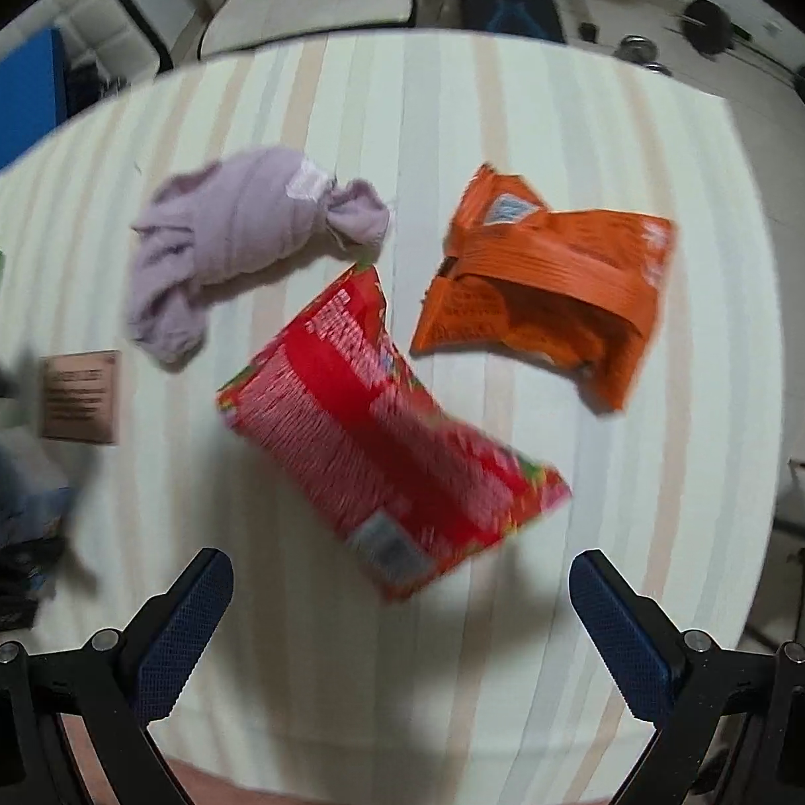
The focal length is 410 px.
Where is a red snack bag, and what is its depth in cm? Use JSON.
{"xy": [377, 437], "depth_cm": 13.0}
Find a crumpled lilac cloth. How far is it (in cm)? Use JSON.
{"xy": [231, 239], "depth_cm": 11.7}
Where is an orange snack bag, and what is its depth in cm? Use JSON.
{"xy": [549, 285], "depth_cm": 11.2}
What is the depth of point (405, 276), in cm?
14.8
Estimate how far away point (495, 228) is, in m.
0.121
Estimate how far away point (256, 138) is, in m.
0.147
